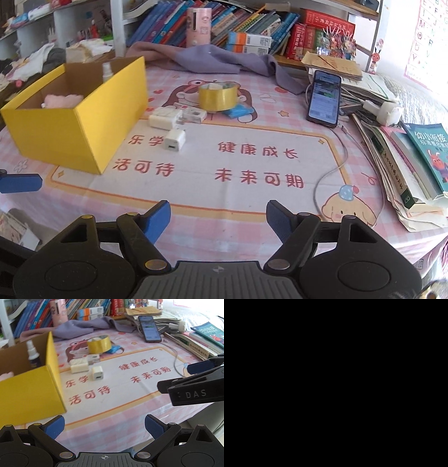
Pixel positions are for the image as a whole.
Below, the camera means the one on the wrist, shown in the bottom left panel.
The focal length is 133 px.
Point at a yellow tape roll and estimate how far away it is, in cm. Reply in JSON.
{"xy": [99, 344], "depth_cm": 40.7}
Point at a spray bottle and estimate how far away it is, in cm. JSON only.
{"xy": [33, 356], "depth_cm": 31.0}
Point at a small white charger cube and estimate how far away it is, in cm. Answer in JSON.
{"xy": [97, 372], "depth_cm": 32.5}
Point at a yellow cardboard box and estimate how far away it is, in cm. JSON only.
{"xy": [16, 393], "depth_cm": 19.0}
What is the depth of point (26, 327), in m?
0.612
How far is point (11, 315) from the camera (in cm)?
49.8
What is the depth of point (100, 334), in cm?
60.3
